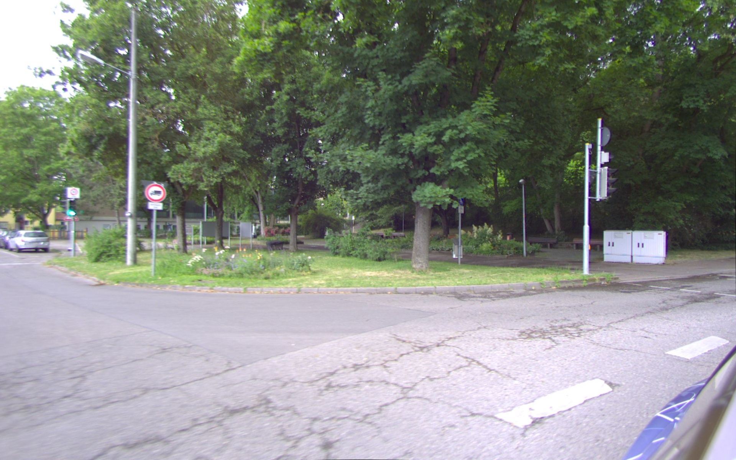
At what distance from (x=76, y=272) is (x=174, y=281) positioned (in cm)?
675

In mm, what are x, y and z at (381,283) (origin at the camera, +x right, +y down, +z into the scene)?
(513, 1496, 10283)

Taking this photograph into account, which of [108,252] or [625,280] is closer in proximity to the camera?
[625,280]

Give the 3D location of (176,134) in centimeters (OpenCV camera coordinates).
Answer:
(-1007, -471, 2051)

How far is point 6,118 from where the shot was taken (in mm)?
42017

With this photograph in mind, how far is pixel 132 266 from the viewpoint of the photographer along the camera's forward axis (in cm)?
1577

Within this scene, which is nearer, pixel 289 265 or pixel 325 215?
pixel 289 265

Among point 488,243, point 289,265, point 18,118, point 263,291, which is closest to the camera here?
point 263,291

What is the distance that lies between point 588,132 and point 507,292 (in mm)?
26952

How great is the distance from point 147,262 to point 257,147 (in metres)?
9.18

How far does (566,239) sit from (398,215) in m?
26.2

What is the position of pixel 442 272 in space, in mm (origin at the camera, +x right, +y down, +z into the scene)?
(2681, 1503, 12751)

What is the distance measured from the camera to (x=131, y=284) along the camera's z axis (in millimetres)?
11855

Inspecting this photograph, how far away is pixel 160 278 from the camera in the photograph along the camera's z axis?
12189 mm

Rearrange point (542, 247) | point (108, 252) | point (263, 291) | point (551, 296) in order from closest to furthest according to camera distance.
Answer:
point (551, 296) < point (263, 291) < point (108, 252) < point (542, 247)

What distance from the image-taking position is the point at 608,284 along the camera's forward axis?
34.1 ft

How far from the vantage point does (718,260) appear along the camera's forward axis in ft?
52.8

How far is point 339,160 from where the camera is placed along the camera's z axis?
40.9 ft

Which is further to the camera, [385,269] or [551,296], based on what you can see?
[385,269]

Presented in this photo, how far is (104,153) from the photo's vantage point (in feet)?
62.5

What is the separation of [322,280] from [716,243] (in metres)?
24.6

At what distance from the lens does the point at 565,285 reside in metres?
10.3

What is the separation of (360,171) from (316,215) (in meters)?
36.1
